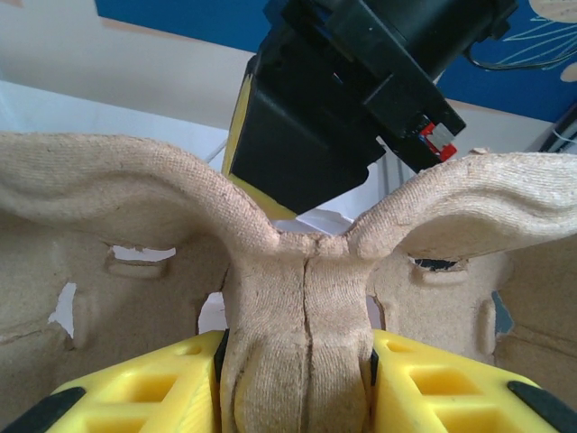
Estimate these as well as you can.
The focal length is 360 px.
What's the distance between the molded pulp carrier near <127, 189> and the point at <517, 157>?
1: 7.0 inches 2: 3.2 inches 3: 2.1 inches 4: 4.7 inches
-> 2
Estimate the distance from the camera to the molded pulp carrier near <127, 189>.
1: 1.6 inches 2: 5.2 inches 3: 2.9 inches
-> 3
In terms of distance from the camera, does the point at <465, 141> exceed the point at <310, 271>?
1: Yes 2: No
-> 1
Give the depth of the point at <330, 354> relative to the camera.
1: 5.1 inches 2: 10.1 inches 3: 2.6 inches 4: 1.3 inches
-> 3
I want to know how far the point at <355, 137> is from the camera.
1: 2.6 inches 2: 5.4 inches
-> 2
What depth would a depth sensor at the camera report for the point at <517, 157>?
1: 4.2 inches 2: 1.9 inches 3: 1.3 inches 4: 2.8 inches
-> 4
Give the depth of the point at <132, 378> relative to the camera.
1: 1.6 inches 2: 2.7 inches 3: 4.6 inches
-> 2
